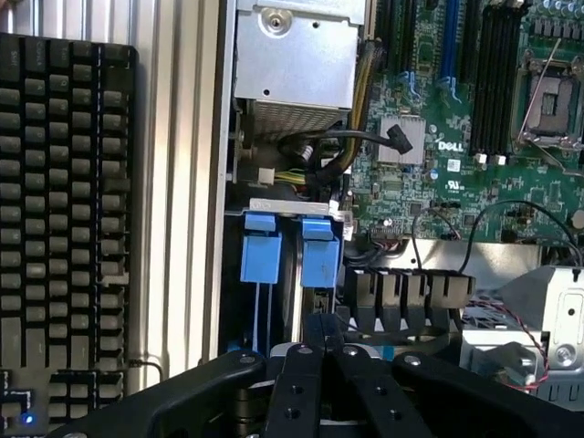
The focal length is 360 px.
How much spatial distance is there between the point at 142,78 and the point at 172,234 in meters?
0.149

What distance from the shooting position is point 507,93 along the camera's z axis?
352 millimetres

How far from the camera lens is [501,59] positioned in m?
0.348

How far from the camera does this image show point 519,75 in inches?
14.01

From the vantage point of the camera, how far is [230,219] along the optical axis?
202 millimetres

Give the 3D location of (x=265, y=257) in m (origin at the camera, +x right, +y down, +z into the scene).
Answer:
(-0.015, 0.020, 0.203)

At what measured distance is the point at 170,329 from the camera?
355 mm

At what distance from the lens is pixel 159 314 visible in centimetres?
35.5

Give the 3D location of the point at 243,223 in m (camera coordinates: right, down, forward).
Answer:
(-0.027, 0.000, 0.200)

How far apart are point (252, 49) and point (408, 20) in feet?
0.736

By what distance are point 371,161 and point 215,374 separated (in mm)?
290

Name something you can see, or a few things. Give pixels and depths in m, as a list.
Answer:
- disk (319, 260): 0.205 m
- silver power supply box (292, 64): 0.185 m
- green circuit board (456, 174): 0.360 m
- black keyboard (64, 229): 0.307 m

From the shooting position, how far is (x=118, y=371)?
0.333 meters

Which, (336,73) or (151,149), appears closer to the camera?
(336,73)

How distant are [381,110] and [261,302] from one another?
0.220 meters

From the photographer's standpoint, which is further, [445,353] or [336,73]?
[445,353]

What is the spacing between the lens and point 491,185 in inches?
14.39
